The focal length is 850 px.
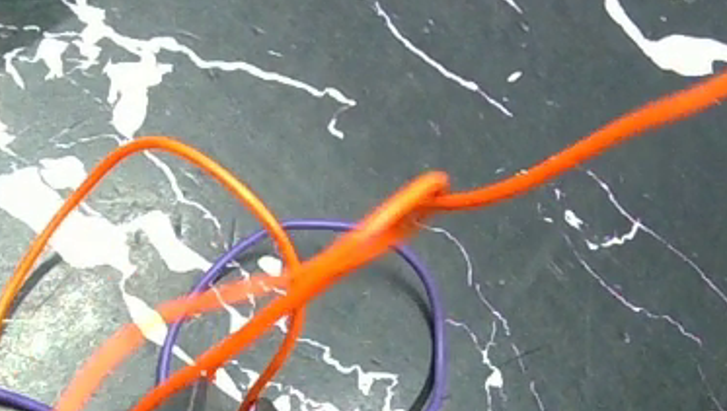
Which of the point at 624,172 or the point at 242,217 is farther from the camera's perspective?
the point at 624,172

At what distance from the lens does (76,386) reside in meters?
0.140

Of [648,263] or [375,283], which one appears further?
[648,263]

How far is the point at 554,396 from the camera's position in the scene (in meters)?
0.179

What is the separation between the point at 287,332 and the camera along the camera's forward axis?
0.518 ft

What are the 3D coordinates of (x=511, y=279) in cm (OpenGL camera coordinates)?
(3.1, -1.6, -18.6)

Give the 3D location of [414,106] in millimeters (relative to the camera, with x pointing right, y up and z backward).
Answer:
(10, 21, -194)

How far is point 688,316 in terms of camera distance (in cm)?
20.1

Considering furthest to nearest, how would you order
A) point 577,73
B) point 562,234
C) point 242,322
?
point 577,73, point 562,234, point 242,322

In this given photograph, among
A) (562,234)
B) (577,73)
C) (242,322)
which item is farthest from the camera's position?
(577,73)

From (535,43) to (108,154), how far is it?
10.8 cm

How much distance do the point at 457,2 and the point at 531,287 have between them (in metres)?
0.070

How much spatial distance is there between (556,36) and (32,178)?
131 mm

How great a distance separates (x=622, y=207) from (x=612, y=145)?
1.6 cm

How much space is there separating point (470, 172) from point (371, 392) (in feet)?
0.186

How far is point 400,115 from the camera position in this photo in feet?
0.628

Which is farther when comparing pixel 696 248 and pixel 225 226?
pixel 696 248

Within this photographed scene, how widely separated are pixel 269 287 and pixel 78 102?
0.052 m

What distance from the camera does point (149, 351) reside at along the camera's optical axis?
148 millimetres

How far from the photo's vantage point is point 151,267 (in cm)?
15.5

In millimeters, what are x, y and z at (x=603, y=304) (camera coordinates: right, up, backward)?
(52, -22, -193)

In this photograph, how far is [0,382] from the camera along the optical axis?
13.5 cm

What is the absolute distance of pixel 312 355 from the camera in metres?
0.161
